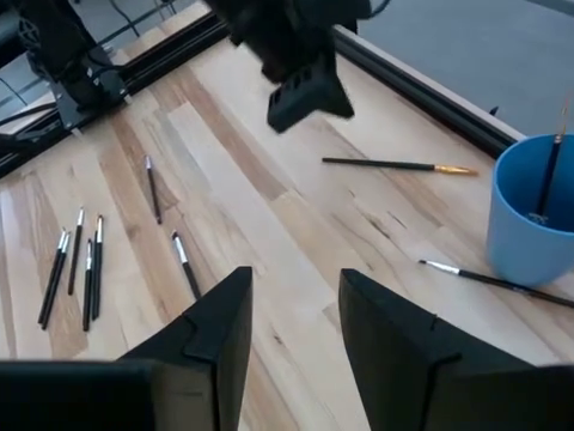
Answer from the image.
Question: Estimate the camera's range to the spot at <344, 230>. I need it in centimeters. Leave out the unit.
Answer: 43.2

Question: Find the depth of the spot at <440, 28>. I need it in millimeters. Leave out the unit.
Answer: 1883

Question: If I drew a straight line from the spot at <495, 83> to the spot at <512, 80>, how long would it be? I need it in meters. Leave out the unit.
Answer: 0.060

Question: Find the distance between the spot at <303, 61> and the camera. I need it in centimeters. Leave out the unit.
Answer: 34.3

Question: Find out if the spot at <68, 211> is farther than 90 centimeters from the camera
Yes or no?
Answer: No

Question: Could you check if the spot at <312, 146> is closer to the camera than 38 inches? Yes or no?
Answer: Yes

